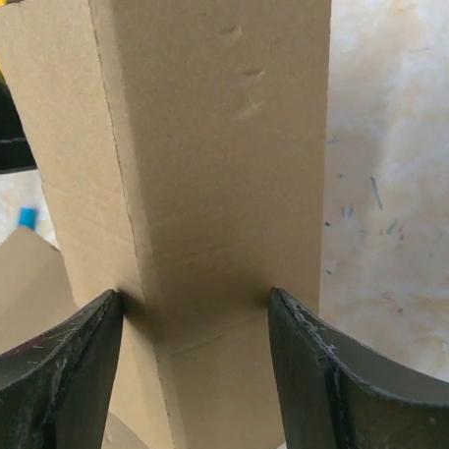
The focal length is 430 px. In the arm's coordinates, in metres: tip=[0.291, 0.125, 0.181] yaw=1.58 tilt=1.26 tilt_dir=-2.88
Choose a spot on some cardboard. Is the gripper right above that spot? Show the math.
Cardboard: pixel (170, 90)
Where the gripper would land: (195, 297)
Offset right in the image ≈ 0.030 m (measured in the arm's xy plane; from this camera angle, the point appears left of the landing spot)
Offset up in the image ≈ 0.044 m
Image right, in the arm's axes = (cos(yaw), sin(yaw)) = (cos(1.58), sin(1.58)) = (-0.009, 1.000)
Image up, in the arm's axes = (-sin(yaw), cos(yaw)) = (-1.000, -0.009)
Move = offset right * image right + offset up * image up = 0.030 * (-0.009, 1.000) + 0.044 * (-1.000, -0.009) = (-0.044, 0.030) m
Target = tip + move = (0.291, 0.125) + (-0.044, 0.030) = (0.247, 0.155) m
Distance to move = sqrt((-0.044)^2 + 0.030^2) = 0.053 m
Lined up (within 0.02 m)? 0.053 >= 0.02, so no
